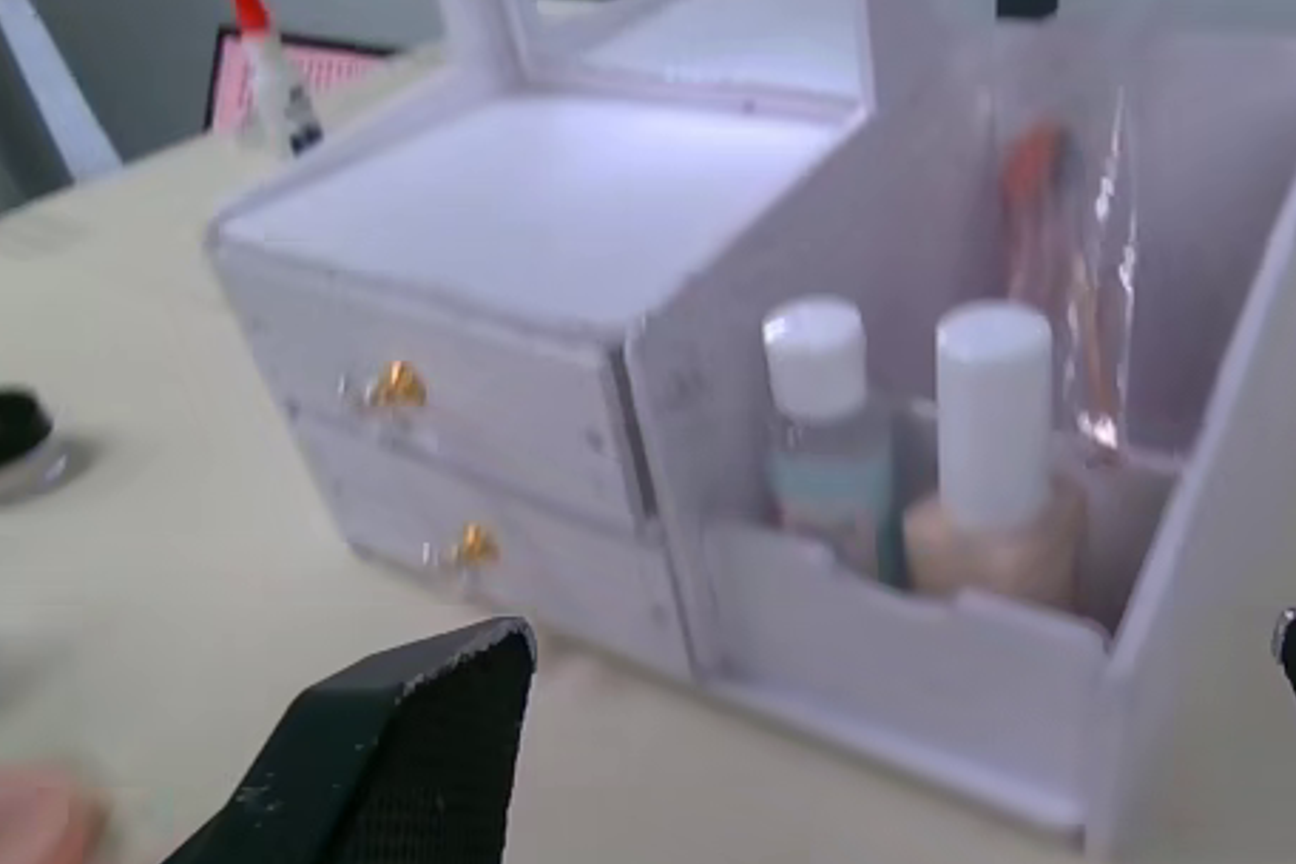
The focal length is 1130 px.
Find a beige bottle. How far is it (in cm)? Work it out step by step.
Position in the image: (1001, 524)
Endpoints: (987, 589), (1019, 304)
Size in the image = √((1019 − 987)² + (589 − 304)²) = 287 px
Physical size ≈ 6.4 cm
Depth = focal length × physical size ÷ size in the image = 1130 × 6.4 ÷ 287 = 25.2 cm
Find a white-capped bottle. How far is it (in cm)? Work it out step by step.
Position in the image: (831, 430)
Endpoints: (819, 299), (837, 554)
Size in the image = √((837 − 819)² + (554 − 299)²) = 256 px
Physical size ≈ 6.0 cm
Depth = focal length × physical size ÷ size in the image = 1130 × 6.0 ÷ 256 = 26.5 cm
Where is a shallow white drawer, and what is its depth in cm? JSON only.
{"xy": [547, 567], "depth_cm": 31.1}
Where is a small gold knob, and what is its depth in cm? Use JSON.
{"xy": [396, 387], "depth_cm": 29.2}
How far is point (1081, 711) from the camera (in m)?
0.241
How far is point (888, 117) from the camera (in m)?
0.295
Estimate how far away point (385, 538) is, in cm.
35.8
